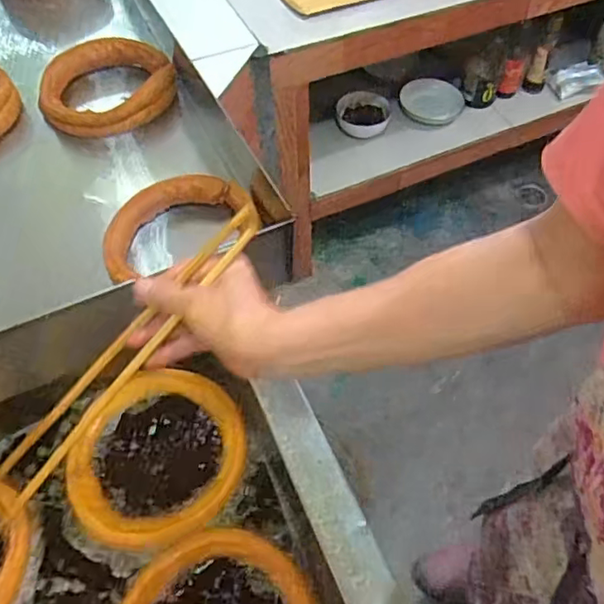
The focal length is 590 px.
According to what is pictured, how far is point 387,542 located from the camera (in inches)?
51.36

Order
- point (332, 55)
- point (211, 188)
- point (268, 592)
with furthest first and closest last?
point (332, 55) > point (211, 188) > point (268, 592)

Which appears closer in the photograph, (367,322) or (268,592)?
(367,322)

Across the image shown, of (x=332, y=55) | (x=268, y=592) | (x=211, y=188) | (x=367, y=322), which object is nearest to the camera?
(x=367, y=322)

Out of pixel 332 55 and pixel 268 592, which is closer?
pixel 268 592

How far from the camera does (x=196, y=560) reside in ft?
1.915

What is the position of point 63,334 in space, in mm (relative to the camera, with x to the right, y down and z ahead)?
(-195, 20, 522)

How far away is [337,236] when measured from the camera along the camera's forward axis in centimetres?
156.8

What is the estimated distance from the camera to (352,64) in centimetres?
108.9

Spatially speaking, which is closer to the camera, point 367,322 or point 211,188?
point 367,322

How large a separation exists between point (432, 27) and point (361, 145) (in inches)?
14.11

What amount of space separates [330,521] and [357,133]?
3.548ft

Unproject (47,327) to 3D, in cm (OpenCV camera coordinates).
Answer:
(-20.5, 1.4, 51.5)

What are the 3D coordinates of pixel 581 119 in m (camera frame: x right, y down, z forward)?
(0.157, -0.103, 0.308)

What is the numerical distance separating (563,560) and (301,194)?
1.030 metres

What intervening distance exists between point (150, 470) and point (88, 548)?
7.8 centimetres

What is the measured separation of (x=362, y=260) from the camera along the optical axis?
1609 millimetres

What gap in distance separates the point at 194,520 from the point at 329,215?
974 mm

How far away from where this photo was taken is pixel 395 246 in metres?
1.623

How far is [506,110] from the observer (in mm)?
1540

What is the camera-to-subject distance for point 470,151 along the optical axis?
1.515m

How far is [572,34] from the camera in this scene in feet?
4.878

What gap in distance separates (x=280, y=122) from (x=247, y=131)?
0.073 m
